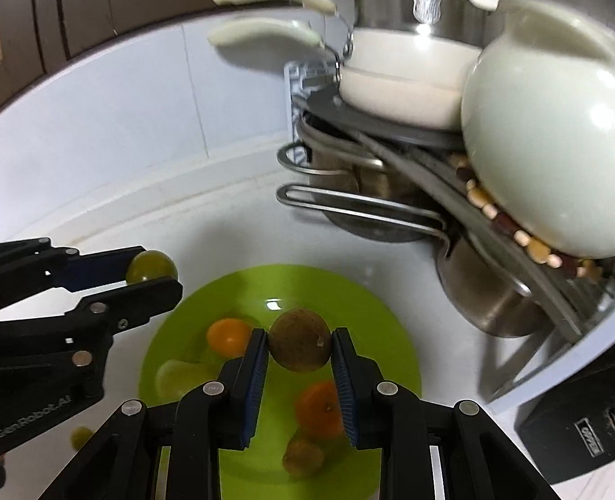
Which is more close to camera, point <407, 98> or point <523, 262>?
point <523, 262>
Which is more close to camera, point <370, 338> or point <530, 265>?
point <530, 265>
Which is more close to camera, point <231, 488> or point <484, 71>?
point <484, 71>
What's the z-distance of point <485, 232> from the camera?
approximately 5.5 inches
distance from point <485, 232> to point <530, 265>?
approximately 1.4 inches
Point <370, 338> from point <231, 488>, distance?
approximately 6.3 inches
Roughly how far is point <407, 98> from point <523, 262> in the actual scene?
approximately 6.2 inches
